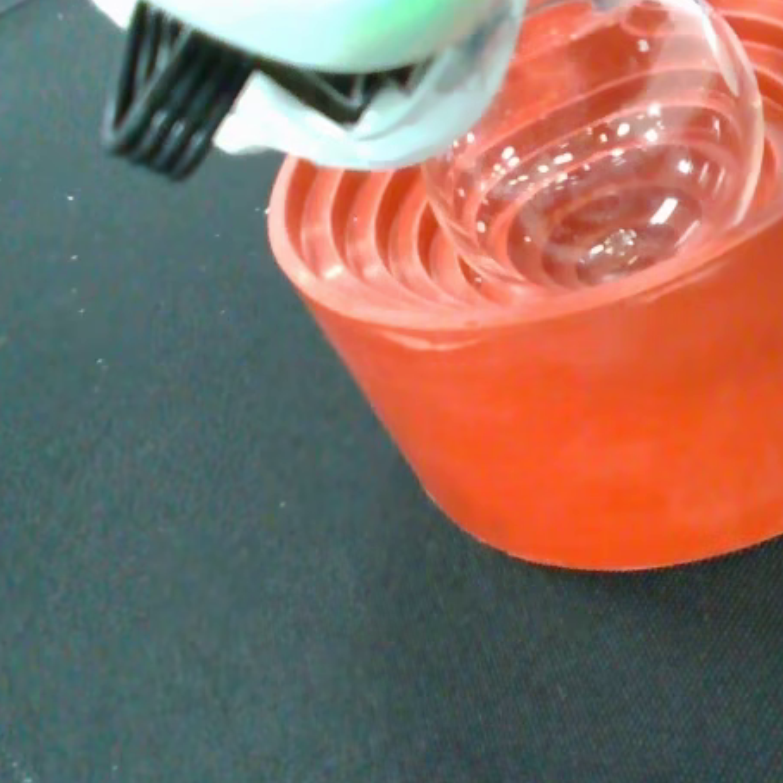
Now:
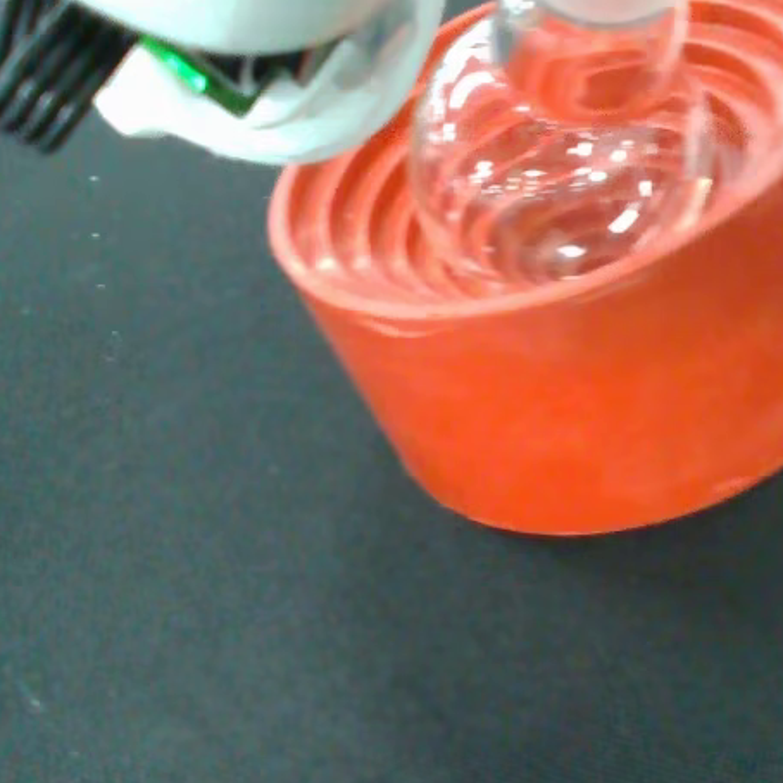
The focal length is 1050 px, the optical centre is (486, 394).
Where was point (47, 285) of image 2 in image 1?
[23, 311]
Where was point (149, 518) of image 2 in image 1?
[145, 564]
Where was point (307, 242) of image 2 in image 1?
[312, 250]
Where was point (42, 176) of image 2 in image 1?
[13, 196]
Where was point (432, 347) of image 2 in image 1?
[471, 364]
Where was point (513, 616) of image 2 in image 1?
[567, 666]
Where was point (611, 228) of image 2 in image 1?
[651, 219]
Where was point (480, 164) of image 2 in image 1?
[503, 152]
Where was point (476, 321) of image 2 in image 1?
[525, 332]
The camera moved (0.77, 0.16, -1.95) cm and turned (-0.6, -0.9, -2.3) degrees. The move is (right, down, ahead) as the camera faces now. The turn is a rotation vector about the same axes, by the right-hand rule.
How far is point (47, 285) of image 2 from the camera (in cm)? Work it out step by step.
Same point in image 1: (23, 311)
Lens distortion: small
Without the rotation = (23, 311) rotated by (0.6, 0.9, 2.3) degrees = (46, 282)
Parallax in y = 282 - 285 = -3 px, too small to triangulate
Depth by eye ≈ 28.7 cm
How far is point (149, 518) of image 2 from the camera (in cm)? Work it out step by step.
Same point in image 1: (145, 564)
Lens distortion: small
Without the rotation = (145, 564) rotated by (0.6, 0.9, 2.3) degrees = (157, 539)
Parallax in y = 539 - 518 = 21 px
Pixels from centre = 539 - 394 = 145 px
Depth = (focal length * move down - pixels from centre * move ahead) / parallax = (1050 * 0.16 - 145 * (-1.95)) / 21 = (168 - (-282.75)) / 21 = 450.75 / 21 = 21.5 cm
